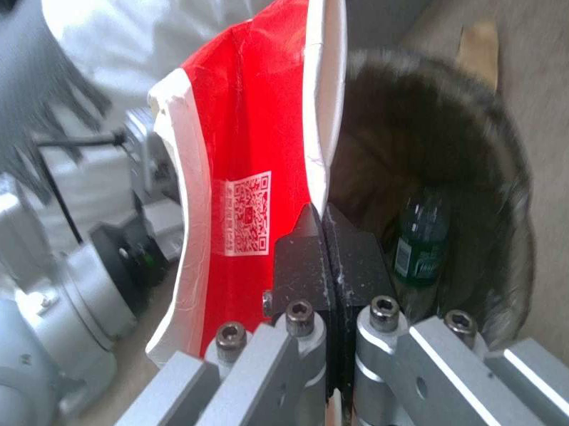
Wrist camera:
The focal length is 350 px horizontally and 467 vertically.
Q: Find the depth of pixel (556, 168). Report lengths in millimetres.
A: About 629 millimetres
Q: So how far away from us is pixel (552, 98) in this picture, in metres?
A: About 0.682 metres
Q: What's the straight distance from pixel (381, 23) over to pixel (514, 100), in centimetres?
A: About 34.7 centimetres
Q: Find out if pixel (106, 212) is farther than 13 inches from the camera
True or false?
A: True
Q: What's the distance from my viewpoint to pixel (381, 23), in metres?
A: About 0.893 metres
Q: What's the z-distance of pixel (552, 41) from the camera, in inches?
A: About 28.8 inches
